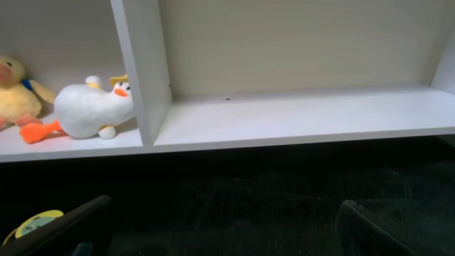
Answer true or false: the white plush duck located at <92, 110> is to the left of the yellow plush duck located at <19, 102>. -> false
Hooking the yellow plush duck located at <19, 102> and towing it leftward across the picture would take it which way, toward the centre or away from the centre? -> away from the centre
